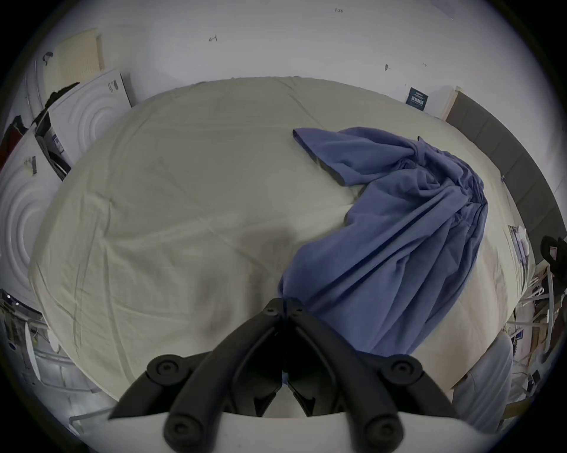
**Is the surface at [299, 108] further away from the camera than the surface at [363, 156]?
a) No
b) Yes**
b) Yes

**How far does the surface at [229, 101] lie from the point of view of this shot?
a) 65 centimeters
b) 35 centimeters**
b) 35 centimeters

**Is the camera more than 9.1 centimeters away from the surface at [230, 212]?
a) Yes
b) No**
a) Yes

